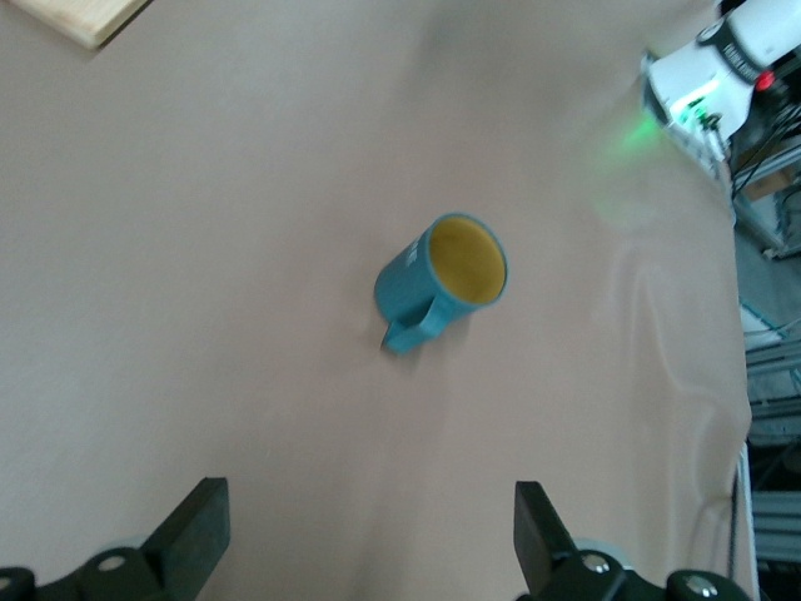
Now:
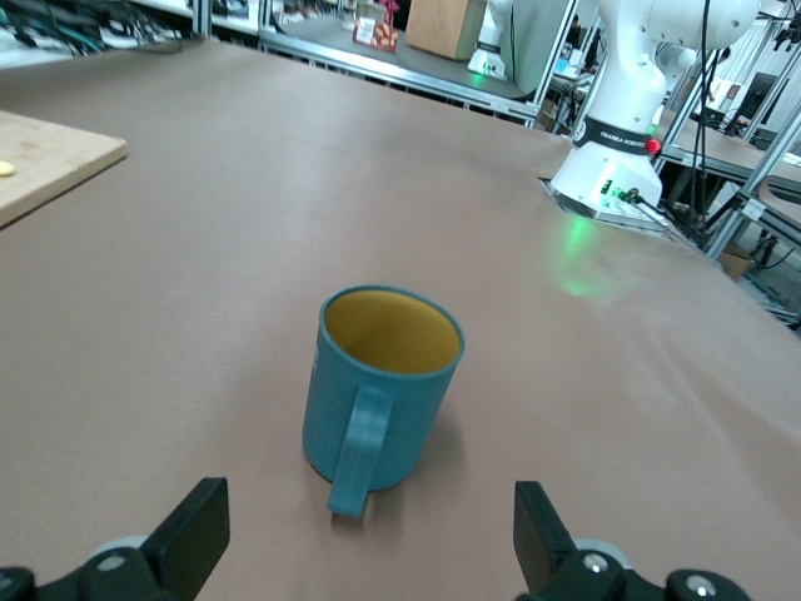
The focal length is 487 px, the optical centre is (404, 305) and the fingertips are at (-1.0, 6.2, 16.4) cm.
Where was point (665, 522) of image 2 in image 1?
[563, 410]
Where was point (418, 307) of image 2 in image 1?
[489, 245]
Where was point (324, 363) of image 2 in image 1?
[418, 270]
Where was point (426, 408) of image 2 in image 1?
[466, 316]
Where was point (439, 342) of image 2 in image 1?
[493, 278]
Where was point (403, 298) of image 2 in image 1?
[483, 234]
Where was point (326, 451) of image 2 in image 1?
[392, 307]
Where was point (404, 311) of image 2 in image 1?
[480, 245]
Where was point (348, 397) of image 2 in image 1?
[425, 298]
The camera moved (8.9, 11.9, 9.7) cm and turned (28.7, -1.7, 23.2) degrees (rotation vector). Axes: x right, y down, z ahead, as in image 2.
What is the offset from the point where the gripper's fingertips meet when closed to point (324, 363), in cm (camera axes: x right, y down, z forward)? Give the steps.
In image 1: (418, 270)
Lens distortion: small
Without the rotation = (418, 270) rotated by (-28.7, 1.7, -23.2) degrees = (471, 514)
Shift in y = 514 - 363 = 151 px
Pixels from centre = 514 - 305 = 209 px
Depth = (focal length * move down - pixels from centre * move ahead) / shift = (487 * 11.9 - 209 * 9.7) / 151 = (5795.3 - 2027.3) / 151 = 3768 / 151 = 25.0 cm
Right of the camera = (x - centre x) * depth / focal length = (324 - 404) * 25.0 / 487 = -4.1 cm
Down from the camera = (y - centre y) * depth / focal length = (363 - 305) * 25.0 / 487 = 3.0 cm
Offset = (right, down, depth) - fingertips = (-4.1, 3.0, 25.0) - (-1.0, 6.2, 16.4) = (-3.1, -3.2, 8.6) cm
Between the fingers? no
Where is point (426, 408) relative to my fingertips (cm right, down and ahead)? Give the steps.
In image 1: (466, 316)
Lens distortion: small
Without the rotation = (466, 316) rotated by (-28.7, 1.7, -23.2) degrees = (544, 544)
Shift in y = 544 - 408 = 136 px
Pixels from centre = 544 - 305 = 239 px
Depth = (focal length * move down - pixels from centre * move ahead) / shift = (487 * 11.9 - 239 * 9.7) / 136 = (5795.3 - 2318.3) / 136 = 3477 / 136 = 25.6 cm
Right of the camera = (x - centre x) * depth / focal length = (426 - 404) * 25.6 / 487 = 1.2 cm
Down from the camera = (y - centre y) * depth / focal length = (408 - 305) * 25.6 / 487 = 5.4 cm
Offset = (right, down, depth) - fingertips = (1.2, 5.4, 25.6) - (-1.0, 6.2, 16.4) = (2.2, -0.8, 9.2) cm
Between the fingers? no
